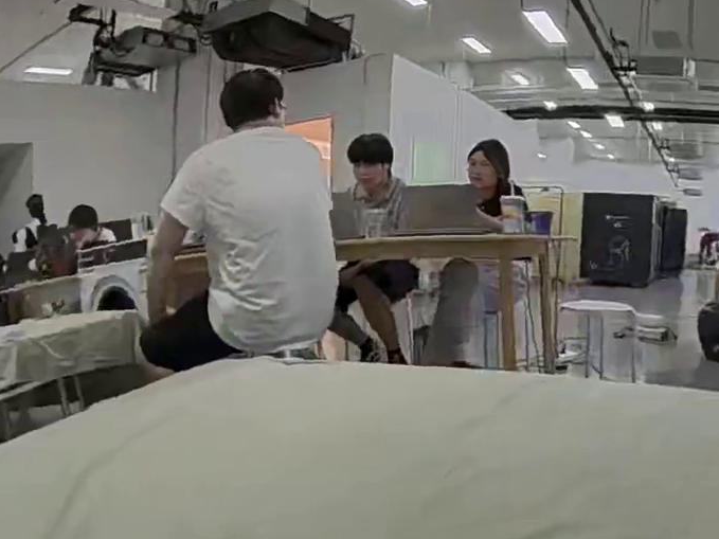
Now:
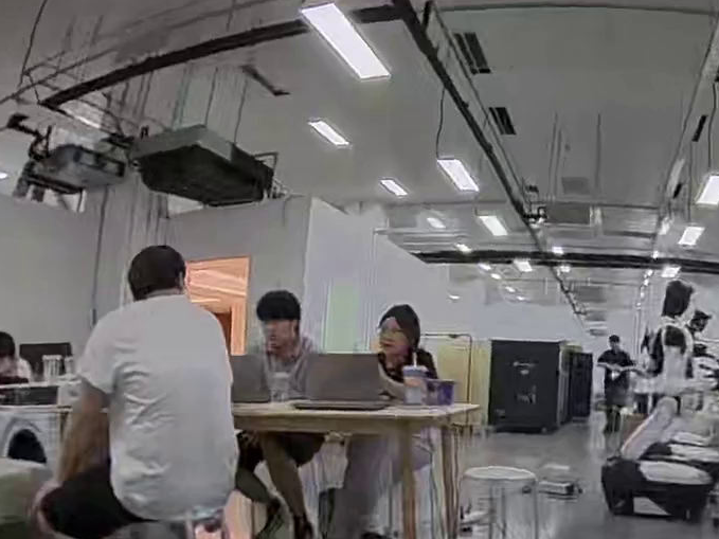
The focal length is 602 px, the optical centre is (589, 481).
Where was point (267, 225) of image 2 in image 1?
[348, 85]
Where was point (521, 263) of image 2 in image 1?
[612, 118]
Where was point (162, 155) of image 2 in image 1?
[234, 25]
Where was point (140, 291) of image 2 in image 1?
[233, 123]
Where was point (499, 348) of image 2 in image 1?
[591, 201]
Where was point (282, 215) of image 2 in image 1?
[362, 75]
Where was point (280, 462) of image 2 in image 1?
[373, 299]
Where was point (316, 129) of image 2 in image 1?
out of view
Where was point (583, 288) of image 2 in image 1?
[677, 145]
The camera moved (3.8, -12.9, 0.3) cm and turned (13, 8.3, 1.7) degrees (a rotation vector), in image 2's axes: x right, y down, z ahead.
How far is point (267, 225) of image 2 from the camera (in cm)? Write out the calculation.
Match in image 1: (348, 85)
Lens distortion: too large to triangulate
Depth ≈ 624.1 cm
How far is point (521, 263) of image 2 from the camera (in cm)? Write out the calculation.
Match in image 1: (612, 118)
Lens distortion: too large to triangulate
Depth ≈ 788.6 cm
